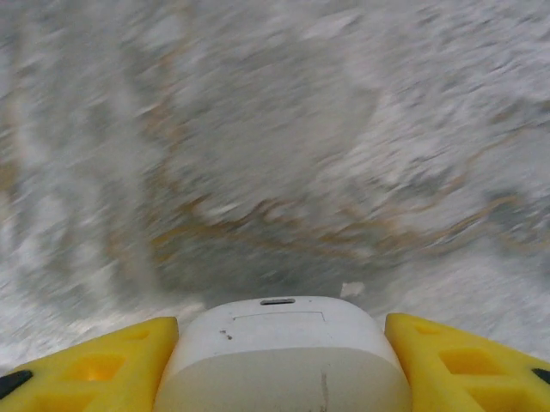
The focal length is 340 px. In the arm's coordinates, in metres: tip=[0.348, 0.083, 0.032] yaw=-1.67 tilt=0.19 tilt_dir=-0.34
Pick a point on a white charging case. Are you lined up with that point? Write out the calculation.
White charging case: at (284, 344)
Where the gripper would land: (279, 333)
Gap right in the picture ≈ 0.000 m
Gap up in the picture ≈ 0.013 m (measured in the arm's xy plane; from this camera angle, the point appears below the landing spot)
Picture right, in the arm's axes = (cos(yaw), sin(yaw)) = (cos(-1.67), sin(-1.67)) = (-0.099, -0.995)
Picture up, in the arm's axes = (-sin(yaw), cos(yaw)) = (0.995, -0.099)
Move = gap right · picture right + gap up · picture up = 0.000 · (-0.099, -0.995) + 0.013 · (0.995, -0.099) = (0.013, -0.001) m
Target = tip + move = (0.348, 0.083) + (0.013, -0.001) = (0.361, 0.082) m
Distance to move = √(0.013² + (-0.001)²) = 0.013 m
Lined up (within 0.02 m)? 0.013 < 0.02, so yes
